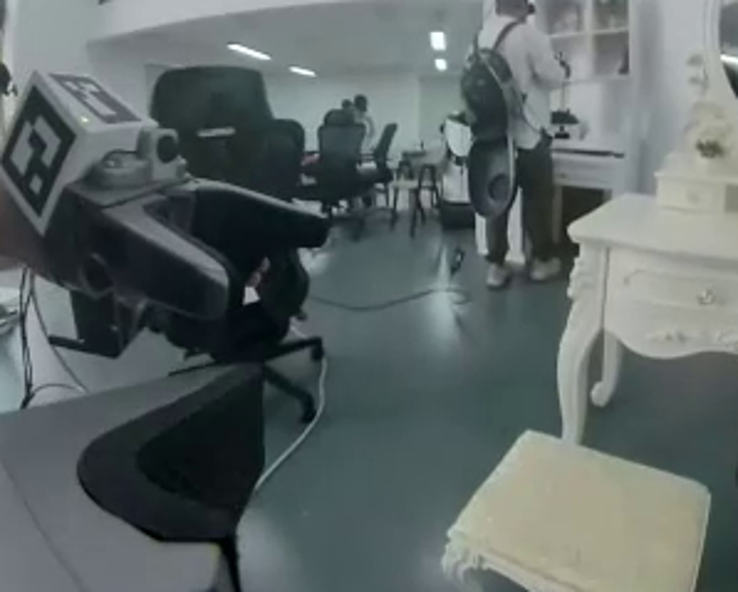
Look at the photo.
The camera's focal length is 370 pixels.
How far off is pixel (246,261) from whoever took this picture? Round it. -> approximately 12 inches
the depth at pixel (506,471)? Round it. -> approximately 25 inches
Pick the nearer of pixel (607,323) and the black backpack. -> pixel (607,323)
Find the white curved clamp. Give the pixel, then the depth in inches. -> This photo doesn't show any white curved clamp.
